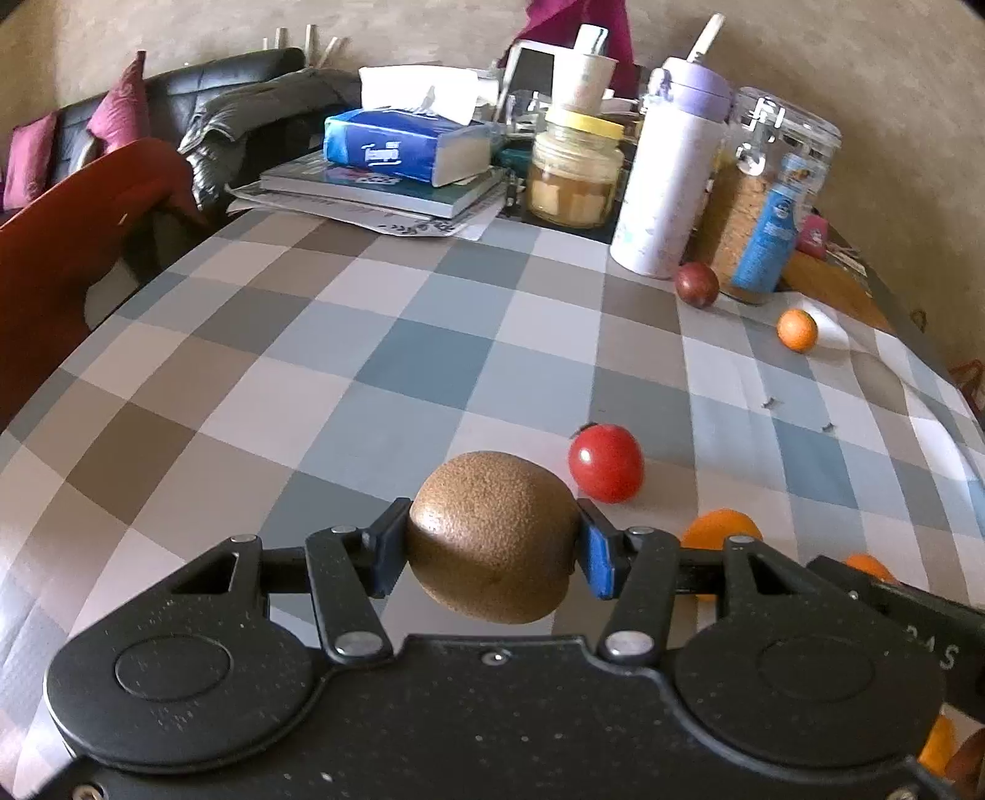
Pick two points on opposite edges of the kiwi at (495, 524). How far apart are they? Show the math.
Physical span ≈ 4.9 cm
Endpoints: (473, 617), (512, 455)
Apparent span = √((512 − 473)² + (617 − 455)²) = 167 px
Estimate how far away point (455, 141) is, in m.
0.40
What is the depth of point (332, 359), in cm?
25.8
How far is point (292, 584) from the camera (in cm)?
9.0
